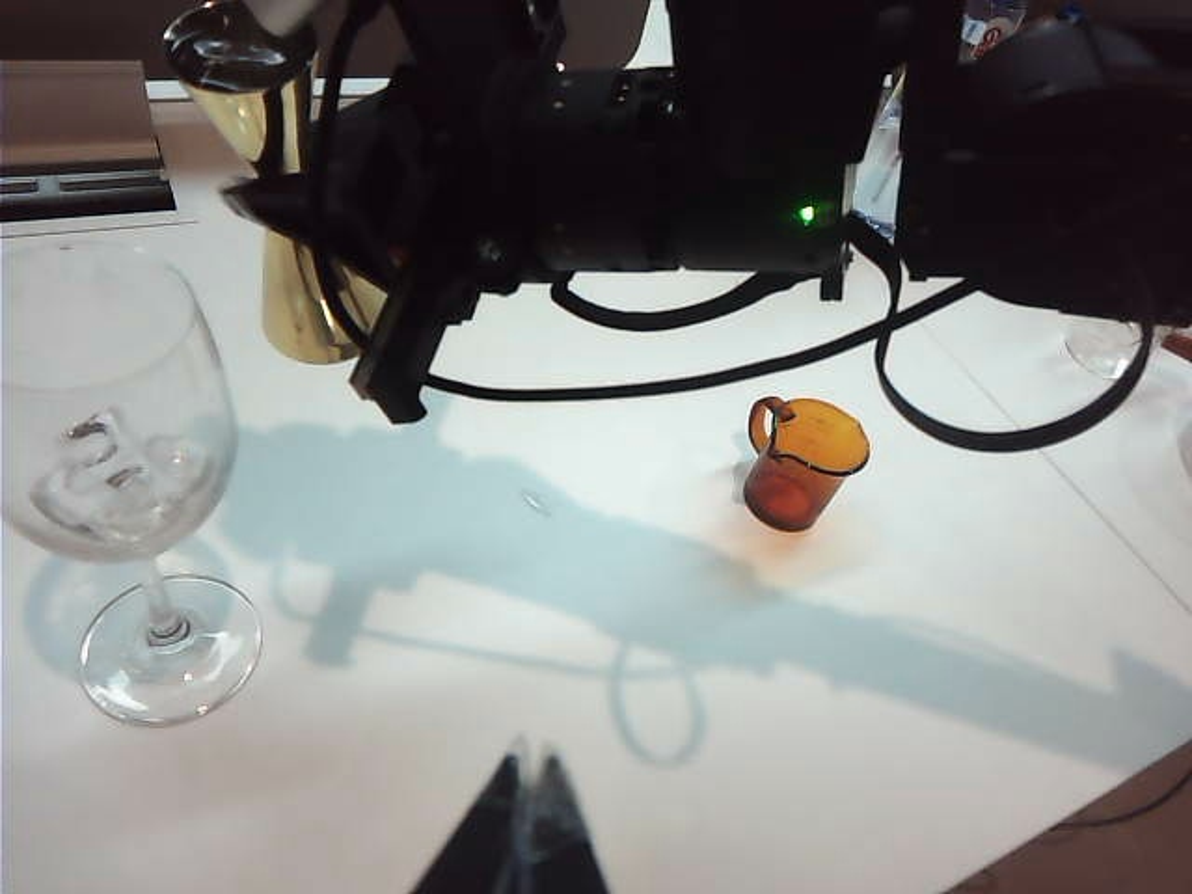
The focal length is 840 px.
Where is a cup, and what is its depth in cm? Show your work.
Pixel: (812, 446)
Opposite edges: (801, 529), (812, 399)
Apparent span = sqrt((812 - 801)^2 + (529 - 399)^2) = 130 px
Actual span ≈ 7.8 cm
Distance from the camera = focal length * actual span / apparent span = 840 * 7.8 / 130 = 50.4 cm
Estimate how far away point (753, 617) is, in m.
0.467
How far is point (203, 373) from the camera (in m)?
0.263
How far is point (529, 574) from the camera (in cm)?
45.3
